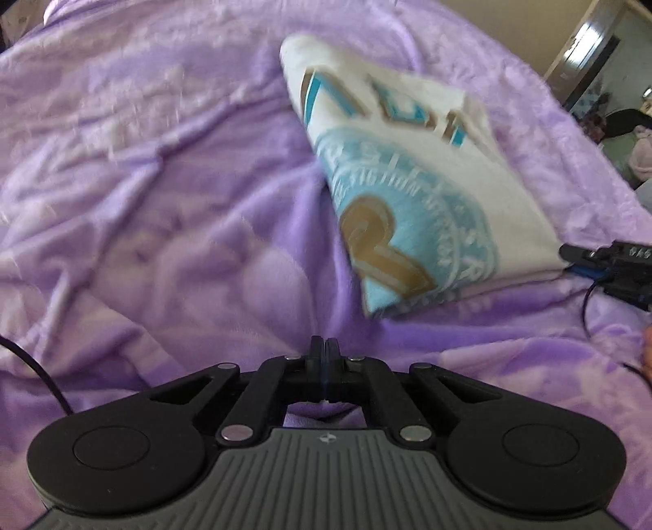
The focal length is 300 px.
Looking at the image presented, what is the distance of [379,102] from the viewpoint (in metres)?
0.244

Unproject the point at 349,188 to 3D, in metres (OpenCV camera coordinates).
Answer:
(0.014, -0.053, 0.186)

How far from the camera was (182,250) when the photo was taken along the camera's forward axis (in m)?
0.157

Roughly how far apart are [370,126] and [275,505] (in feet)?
0.790

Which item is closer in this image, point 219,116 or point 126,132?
point 126,132

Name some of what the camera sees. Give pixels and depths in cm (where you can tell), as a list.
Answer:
- thin black cable (584,310)
- folded white T-shirt (408,171): 19.8 cm

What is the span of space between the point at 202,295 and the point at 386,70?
0.325 metres

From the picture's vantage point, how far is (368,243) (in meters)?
0.172

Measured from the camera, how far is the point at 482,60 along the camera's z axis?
487mm

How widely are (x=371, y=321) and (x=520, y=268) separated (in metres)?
0.130

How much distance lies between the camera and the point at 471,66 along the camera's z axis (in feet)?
1.469

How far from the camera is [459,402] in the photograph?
6.9 centimetres

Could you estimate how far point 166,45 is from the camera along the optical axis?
10.08 inches

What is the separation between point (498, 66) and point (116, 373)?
0.828m

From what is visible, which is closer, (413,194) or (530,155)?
(413,194)

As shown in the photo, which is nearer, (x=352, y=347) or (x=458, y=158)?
(x=352, y=347)

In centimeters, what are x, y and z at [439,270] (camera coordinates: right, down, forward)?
(6.6, -0.1, 17.0)

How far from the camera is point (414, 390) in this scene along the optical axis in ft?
0.291
